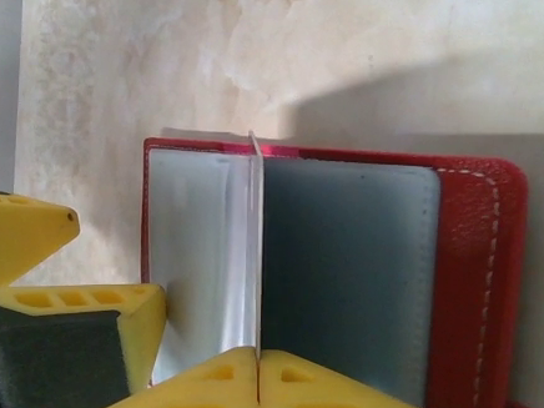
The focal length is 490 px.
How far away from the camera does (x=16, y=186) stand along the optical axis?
532mm

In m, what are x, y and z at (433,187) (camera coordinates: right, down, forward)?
(0.029, -0.003, 0.090)

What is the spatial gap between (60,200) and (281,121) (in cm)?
27.4

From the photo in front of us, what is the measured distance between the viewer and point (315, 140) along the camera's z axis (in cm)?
12.9

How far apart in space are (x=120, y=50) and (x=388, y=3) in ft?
0.611

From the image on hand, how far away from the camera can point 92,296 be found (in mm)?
157

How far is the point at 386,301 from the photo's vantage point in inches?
3.81

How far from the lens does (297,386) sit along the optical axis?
0.076 meters

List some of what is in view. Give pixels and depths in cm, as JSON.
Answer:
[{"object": "red wallet", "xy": [477, 260], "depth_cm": 8.5}]

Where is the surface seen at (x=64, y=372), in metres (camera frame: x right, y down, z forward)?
(-0.058, 0.047, 0.137)

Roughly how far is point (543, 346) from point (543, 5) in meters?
0.057

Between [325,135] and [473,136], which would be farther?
[325,135]

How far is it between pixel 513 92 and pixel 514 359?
46 mm

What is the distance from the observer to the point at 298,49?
0.134 meters

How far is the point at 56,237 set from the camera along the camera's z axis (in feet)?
0.815

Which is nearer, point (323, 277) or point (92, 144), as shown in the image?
point (323, 277)

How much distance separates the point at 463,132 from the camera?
3.70 inches

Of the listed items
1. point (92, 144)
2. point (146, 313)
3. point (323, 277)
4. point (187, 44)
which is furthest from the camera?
point (92, 144)
